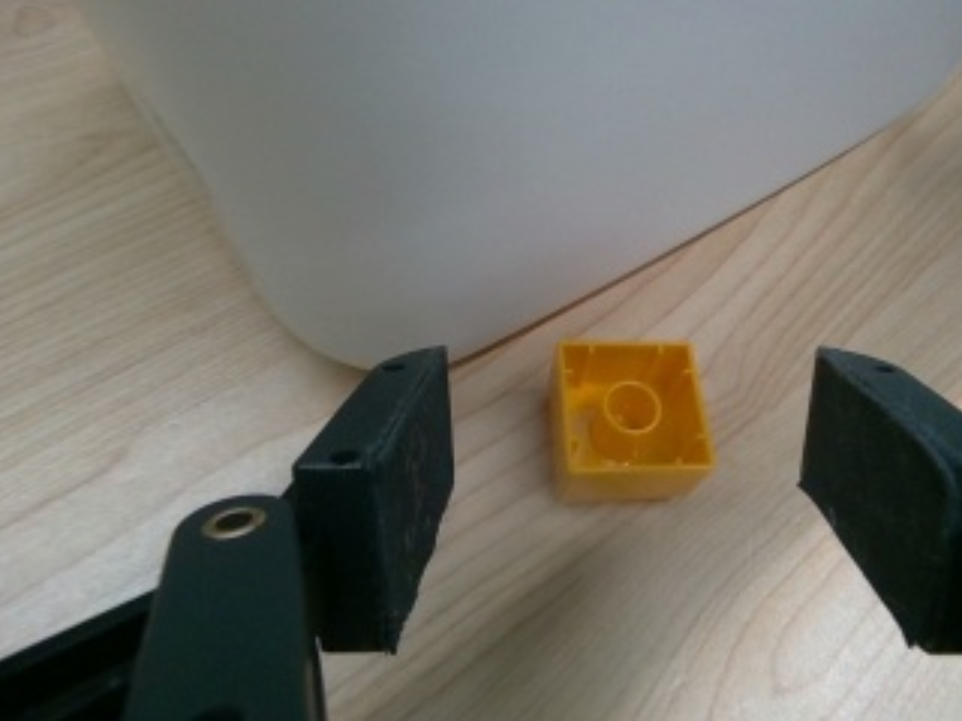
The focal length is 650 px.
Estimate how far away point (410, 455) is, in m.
0.082
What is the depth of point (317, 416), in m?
0.155
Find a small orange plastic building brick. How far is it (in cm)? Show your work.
Pixel: (629, 419)
Endpoints: (626, 343), (634, 499)
Size in the image = sqrt((634 - 626)^2 + (499 - 343)^2) = 156 px
True size: about 3.5 cm
Distance from the camera = focal length * true size / size in the image = 650 * 3.5 / 156 = 14.6 cm
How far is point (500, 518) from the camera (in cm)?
14.9
